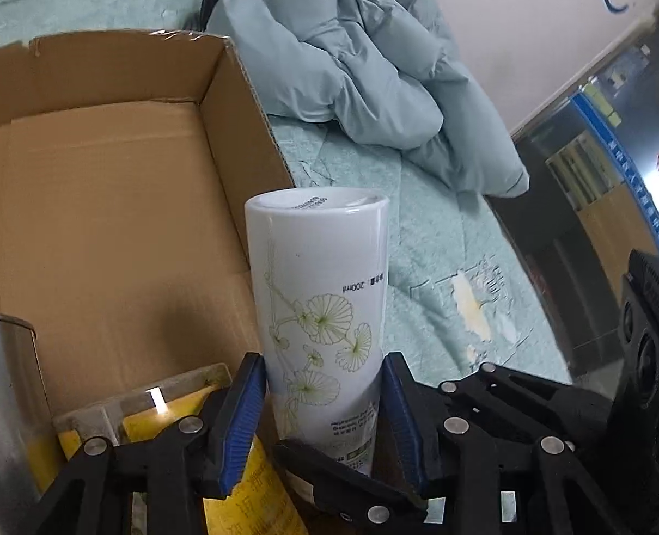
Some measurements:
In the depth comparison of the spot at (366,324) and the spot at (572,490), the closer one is the spot at (572,490).
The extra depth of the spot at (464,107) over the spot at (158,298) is 15 centimeters.
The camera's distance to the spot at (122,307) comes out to 16 centimeters.
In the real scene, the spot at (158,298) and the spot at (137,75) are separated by 17 centimeters, point to point.
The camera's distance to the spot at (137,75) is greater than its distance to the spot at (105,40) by 4 centimeters.
